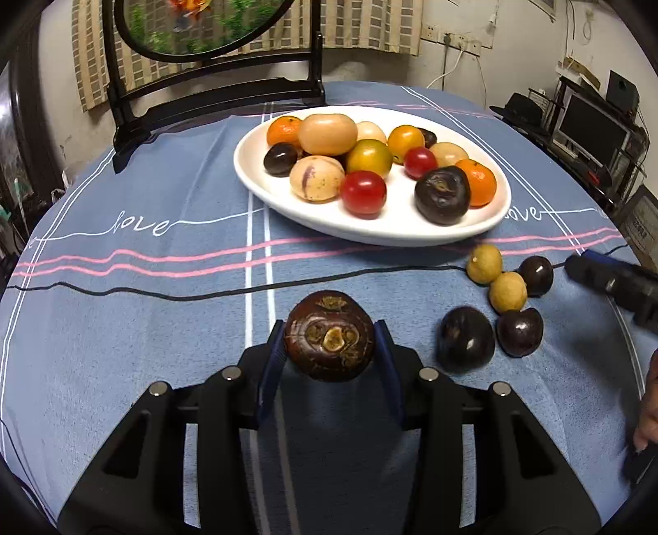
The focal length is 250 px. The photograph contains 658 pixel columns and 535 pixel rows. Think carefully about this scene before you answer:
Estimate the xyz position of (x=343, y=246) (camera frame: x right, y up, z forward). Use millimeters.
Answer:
(10, 9, 169)

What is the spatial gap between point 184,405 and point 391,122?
0.342 m

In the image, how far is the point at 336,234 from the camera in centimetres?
14.8

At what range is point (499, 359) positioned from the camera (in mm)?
115

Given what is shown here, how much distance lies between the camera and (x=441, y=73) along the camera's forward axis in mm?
842

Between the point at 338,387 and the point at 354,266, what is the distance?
2.98 inches

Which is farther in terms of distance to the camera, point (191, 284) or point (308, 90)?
point (308, 90)

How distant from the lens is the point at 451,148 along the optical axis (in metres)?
0.209

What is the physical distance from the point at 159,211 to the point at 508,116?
1341 mm

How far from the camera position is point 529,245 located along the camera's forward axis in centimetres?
17.4

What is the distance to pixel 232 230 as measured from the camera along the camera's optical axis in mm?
178

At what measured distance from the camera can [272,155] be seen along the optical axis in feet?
0.665

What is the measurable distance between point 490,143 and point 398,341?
35.1 centimetres

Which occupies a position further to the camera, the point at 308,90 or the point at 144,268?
the point at 308,90

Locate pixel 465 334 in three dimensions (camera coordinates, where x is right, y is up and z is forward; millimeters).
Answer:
(66, -36, 106)

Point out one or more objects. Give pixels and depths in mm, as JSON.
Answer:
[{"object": "blue tablecloth", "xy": [173, 329], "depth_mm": 124}]

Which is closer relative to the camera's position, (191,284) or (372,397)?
(372,397)

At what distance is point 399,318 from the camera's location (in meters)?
0.136
